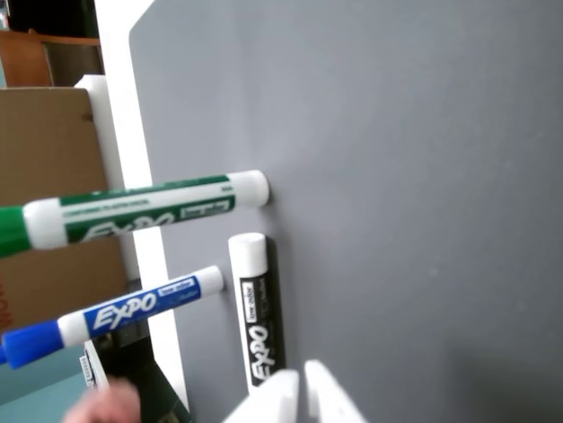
Measure how far the surface at [276, 153] and the surface at [549, 77] are from each other. 9.3 cm
Measure how far the surface at [324, 351] and the surface at [172, 414] are from each other. 234.9 cm
Measure how far the surface at [130, 272] and the surface at [62, 297] are from each other. 11.5 cm
From the camera, how far is the surface at [209, 136]? 18.3 cm
Say the depth of the surface at [276, 153]. 13.6 cm
